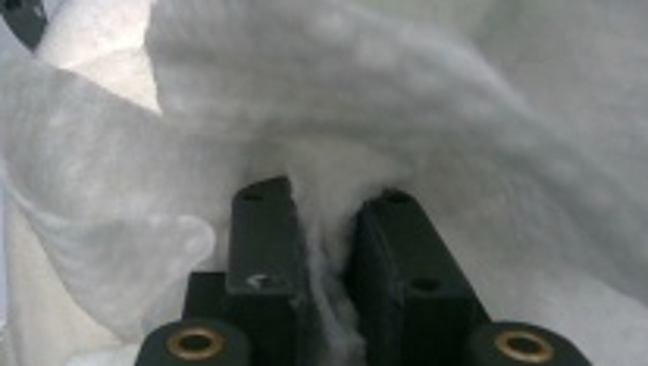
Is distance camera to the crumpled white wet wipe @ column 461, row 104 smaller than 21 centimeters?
Yes
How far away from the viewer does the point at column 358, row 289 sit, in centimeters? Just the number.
10.3
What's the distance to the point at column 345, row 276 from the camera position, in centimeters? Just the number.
11.4
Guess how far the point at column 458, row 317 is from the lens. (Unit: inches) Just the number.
3.1
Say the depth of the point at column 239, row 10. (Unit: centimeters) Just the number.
9.8
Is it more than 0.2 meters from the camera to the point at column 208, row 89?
No
